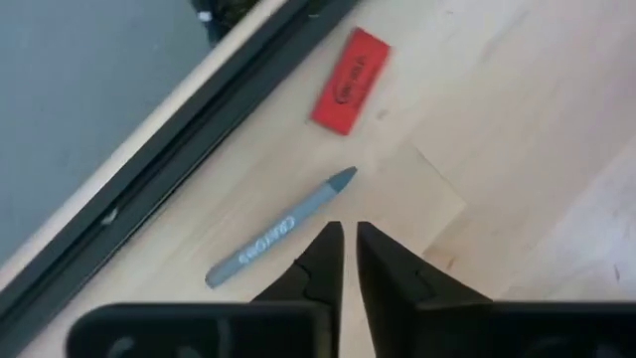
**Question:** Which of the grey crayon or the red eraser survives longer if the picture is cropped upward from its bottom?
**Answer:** the red eraser

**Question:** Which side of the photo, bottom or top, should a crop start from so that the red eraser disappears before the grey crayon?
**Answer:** top

